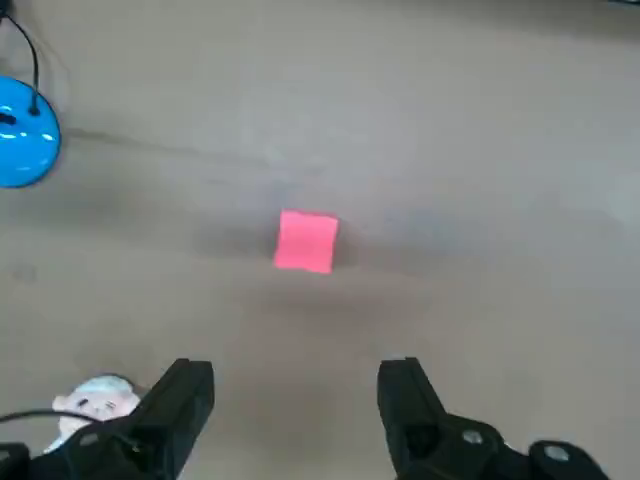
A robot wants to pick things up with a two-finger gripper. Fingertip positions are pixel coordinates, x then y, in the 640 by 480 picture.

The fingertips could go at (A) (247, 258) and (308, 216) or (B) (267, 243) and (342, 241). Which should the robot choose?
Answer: B

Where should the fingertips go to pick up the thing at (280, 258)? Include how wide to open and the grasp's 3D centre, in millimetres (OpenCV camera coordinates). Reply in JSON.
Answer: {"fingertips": [[270, 234], [341, 243]], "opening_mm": 81, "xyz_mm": [-19, -6, 438]}

